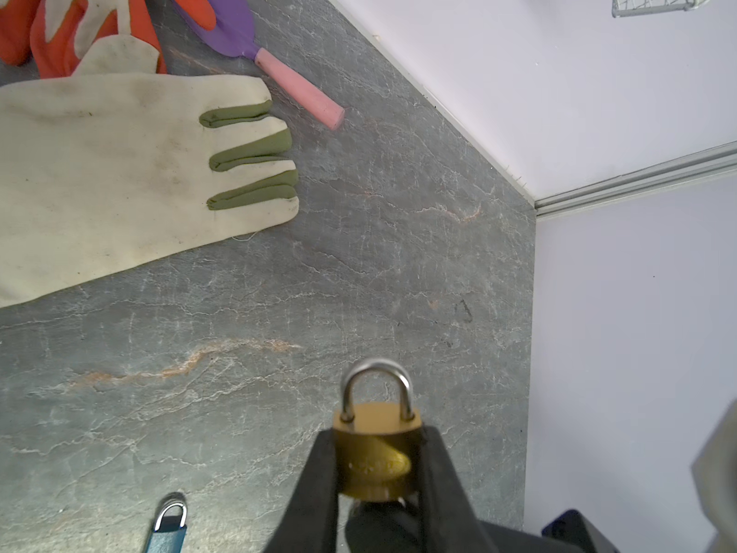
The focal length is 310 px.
how far away is the brass padlock at pixel column 375, row 462 from the camera in this shot
Tell me briefly.
Its depth is about 3.1 inches.

I'd like the distance from the camera to pixel column 731, row 109. Tell me briefly.
It's 18.4 inches away.

Please tell me the depth of the desk at pixel column 258, row 335 as seen from the camera. Tell me briefly.
Around 12.0 inches.

